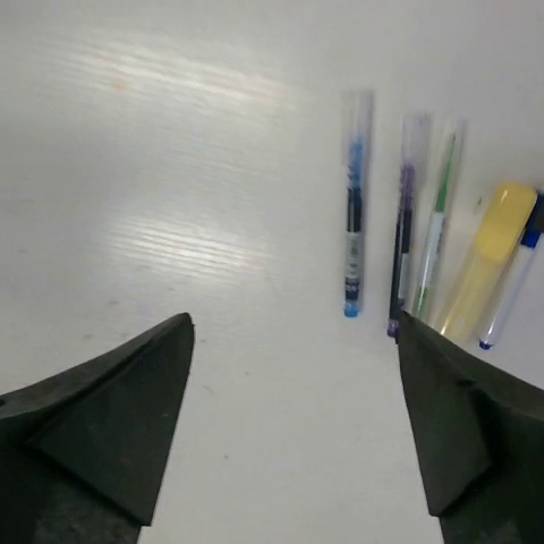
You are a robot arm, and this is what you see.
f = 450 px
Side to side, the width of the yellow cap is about 0.023 meters.
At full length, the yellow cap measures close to 0.046 meters.
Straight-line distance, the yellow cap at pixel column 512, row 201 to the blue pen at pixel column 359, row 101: 0.106 meters.
